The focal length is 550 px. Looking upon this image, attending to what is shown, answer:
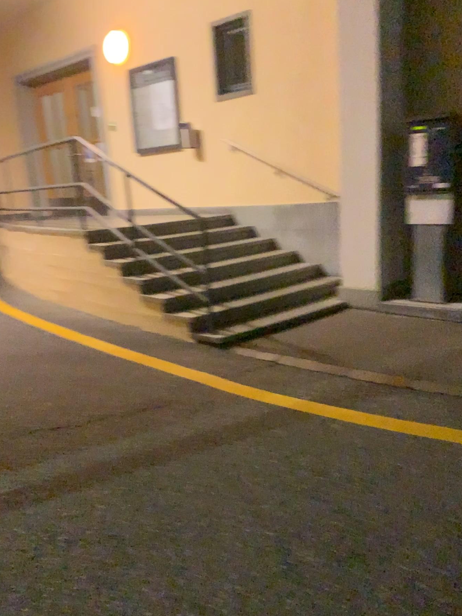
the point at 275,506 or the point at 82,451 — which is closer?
the point at 275,506

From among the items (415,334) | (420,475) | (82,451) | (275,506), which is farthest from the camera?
(415,334)

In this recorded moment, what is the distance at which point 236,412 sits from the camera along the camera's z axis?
345cm

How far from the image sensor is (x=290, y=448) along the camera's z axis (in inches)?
117

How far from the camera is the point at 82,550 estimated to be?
88.7 inches

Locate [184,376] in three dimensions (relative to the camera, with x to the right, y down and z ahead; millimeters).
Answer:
(-343, 502, 4060)

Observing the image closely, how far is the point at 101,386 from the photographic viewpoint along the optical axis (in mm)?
3907

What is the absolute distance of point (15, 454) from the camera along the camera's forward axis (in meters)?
2.99

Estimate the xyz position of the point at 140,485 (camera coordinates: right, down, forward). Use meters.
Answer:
(-0.44, 0.86, 2.68)

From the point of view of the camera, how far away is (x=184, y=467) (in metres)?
2.83

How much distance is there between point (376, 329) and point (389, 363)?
73 centimetres

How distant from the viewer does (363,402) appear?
3.46 metres

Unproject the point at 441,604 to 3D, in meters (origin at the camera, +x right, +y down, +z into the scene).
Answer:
(0.72, 1.01, 1.89)

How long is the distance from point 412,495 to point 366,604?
71 cm

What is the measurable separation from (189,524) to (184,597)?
1.35 feet

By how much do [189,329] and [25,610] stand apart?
118 inches

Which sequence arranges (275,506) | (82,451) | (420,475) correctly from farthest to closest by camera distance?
(82,451)
(420,475)
(275,506)

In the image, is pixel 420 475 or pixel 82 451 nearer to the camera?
pixel 420 475

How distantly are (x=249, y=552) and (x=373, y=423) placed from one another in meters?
1.28

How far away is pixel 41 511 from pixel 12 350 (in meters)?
2.49

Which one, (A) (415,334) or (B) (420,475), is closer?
(B) (420,475)

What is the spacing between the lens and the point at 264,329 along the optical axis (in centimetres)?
485

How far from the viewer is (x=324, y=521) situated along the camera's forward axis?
235 centimetres
